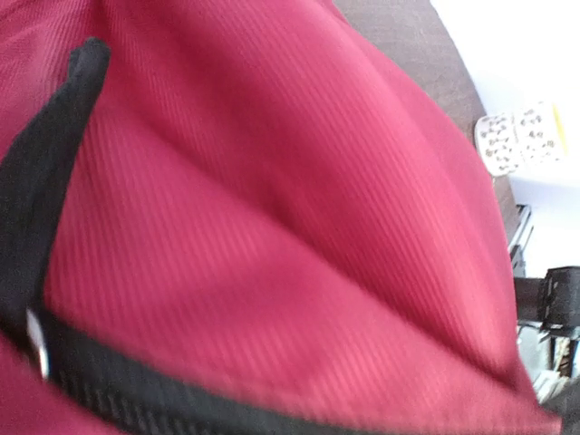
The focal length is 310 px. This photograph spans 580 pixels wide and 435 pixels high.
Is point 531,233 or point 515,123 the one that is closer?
point 515,123

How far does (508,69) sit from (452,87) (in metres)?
0.13

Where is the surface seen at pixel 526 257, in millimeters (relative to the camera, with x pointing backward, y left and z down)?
(-435, -404, 55)

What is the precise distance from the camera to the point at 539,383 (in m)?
0.47

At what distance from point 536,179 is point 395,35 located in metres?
0.36

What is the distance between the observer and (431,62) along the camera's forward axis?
1.063 feet

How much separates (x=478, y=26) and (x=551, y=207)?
34.5 centimetres

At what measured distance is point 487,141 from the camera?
33.8 cm

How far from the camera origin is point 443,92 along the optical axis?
1.078ft

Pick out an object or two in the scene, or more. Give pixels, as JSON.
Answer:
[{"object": "black strap", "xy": [36, 208]}]

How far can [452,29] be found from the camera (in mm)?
365

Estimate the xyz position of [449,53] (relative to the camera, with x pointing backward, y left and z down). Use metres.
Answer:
(-0.357, -0.221, -0.252)

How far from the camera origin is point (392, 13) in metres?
0.30

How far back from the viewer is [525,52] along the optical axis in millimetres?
321

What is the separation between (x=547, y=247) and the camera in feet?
1.54

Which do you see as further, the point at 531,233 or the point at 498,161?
the point at 531,233

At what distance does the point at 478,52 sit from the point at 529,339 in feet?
1.69
